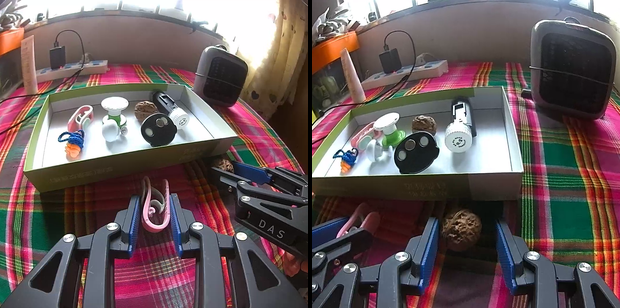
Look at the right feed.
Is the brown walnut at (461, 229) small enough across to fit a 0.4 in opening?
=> no
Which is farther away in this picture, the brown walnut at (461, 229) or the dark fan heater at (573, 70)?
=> dark fan heater
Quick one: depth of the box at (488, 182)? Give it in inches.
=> 5
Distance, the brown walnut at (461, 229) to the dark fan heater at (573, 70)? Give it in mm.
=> 216
